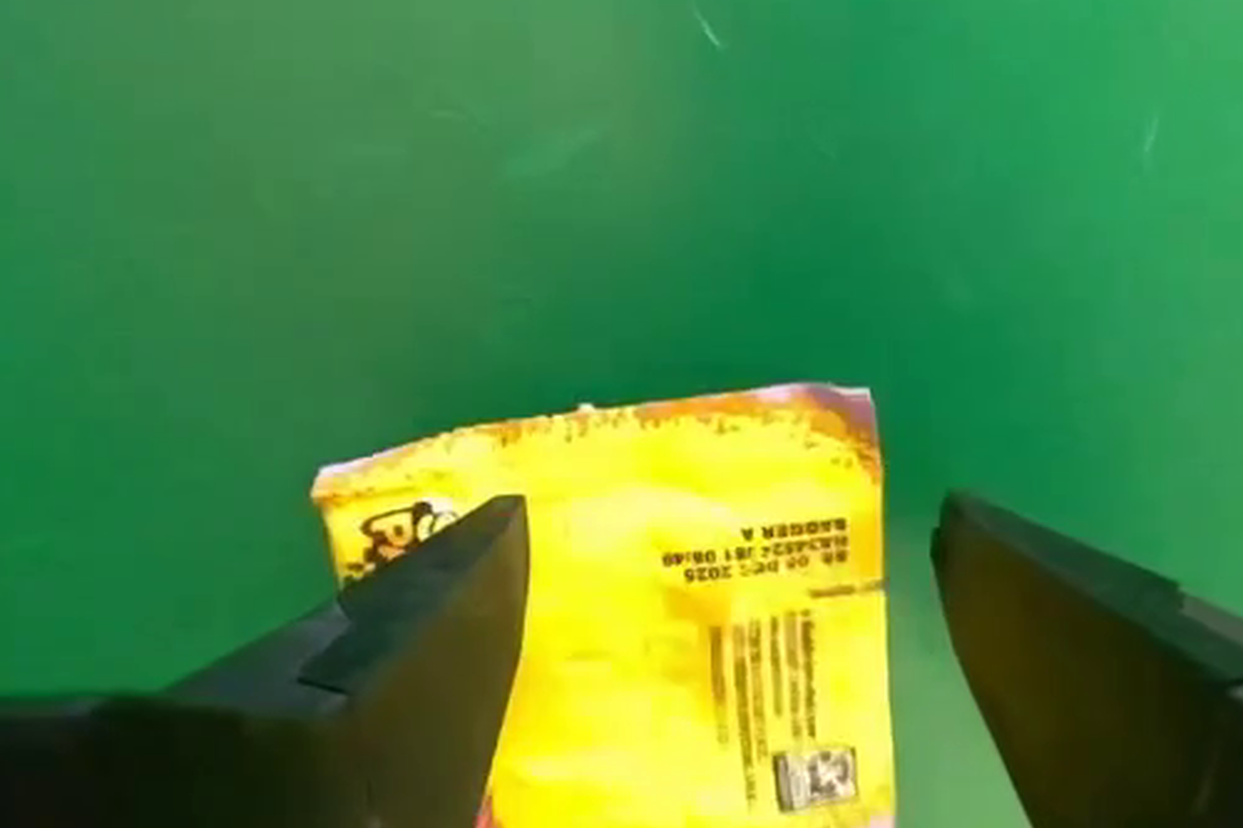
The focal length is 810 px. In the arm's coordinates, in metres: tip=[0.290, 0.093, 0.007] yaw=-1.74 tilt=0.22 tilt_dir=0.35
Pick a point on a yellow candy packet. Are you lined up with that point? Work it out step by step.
Yellow candy packet: at (652, 590)
Where the gripper would land: (742, 523)
Gap right in the image ≈ -0.012 m
Gap up in the image ≈ -0.010 m
Image right, in the arm's axes = (cos(yaw), sin(yaw)) = (cos(-1.74), sin(-1.74)) = (-0.168, -0.986)
Image up, in the arm's axes = (-sin(yaw), cos(yaw)) = (0.986, -0.168)
Move = gap right × image right + gap up × image up = -0.012 × (-0.168, -0.986) + (-0.010) × (0.986, -0.168) = (-0.008, 0.014) m
New position = tip + move = (0.290, 0.093) + (-0.008, 0.014) = (0.282, 0.107) m
Length of the move = √((-0.008)² + 0.014²) = 0.016 m
Lined up (within 0.02 m)? 0.016 < 0.02, so yes
